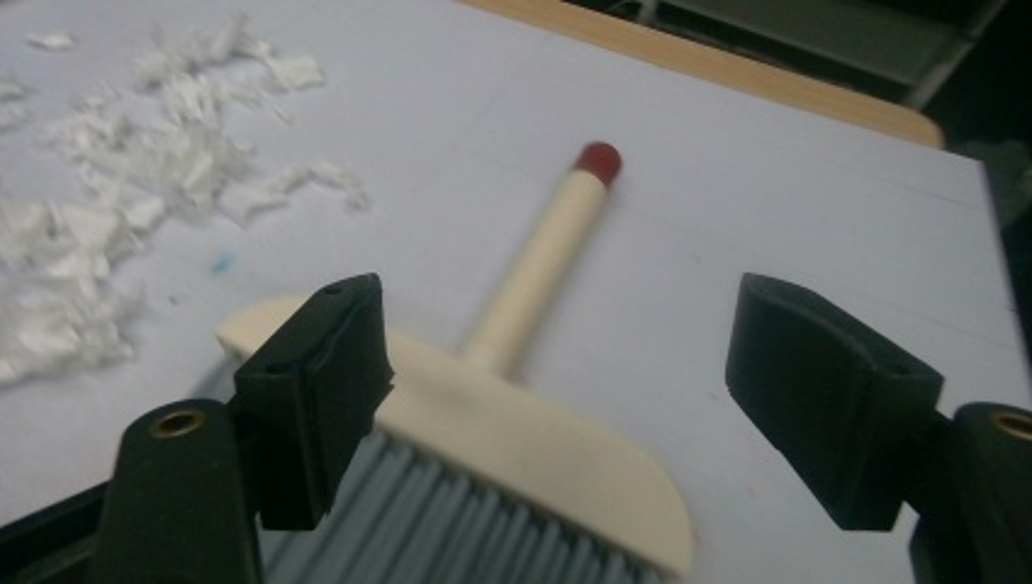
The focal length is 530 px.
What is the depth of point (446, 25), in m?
0.36
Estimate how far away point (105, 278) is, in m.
0.20
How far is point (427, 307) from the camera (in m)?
0.21
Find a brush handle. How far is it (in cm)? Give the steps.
Pixel: (509, 317)
Endpoints: (524, 246), (567, 270)
Size in pixels = √((567 - 524)² + (270 - 246)²) = 49 px
Actual size ≈ 2.1 cm
Distance = focal length × actual size / size in pixels = 530 × 2.1 / 49 = 22.7 cm
